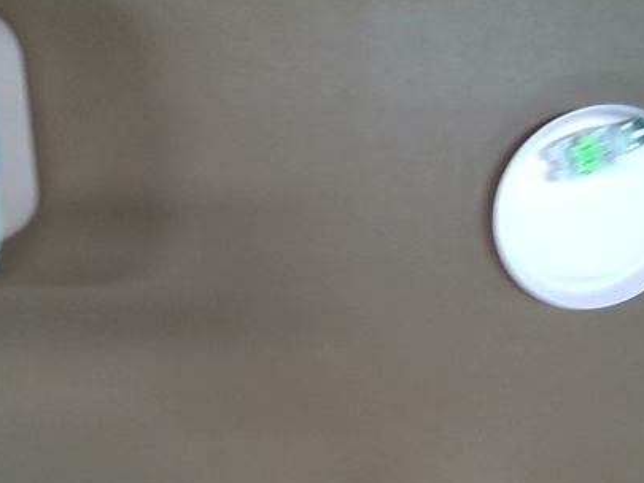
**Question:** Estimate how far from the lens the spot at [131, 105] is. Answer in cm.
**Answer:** The spot at [131, 105] sits about 55.1 cm away.

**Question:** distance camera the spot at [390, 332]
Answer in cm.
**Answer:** About 59.5 cm from the camera.

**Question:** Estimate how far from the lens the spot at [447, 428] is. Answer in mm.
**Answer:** Close to 614 mm.

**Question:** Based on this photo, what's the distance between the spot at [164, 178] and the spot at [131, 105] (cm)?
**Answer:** It's about 6.9 cm.

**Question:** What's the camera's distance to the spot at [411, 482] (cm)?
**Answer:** Depth: 62.6 cm.

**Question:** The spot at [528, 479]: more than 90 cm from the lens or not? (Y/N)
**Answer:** N

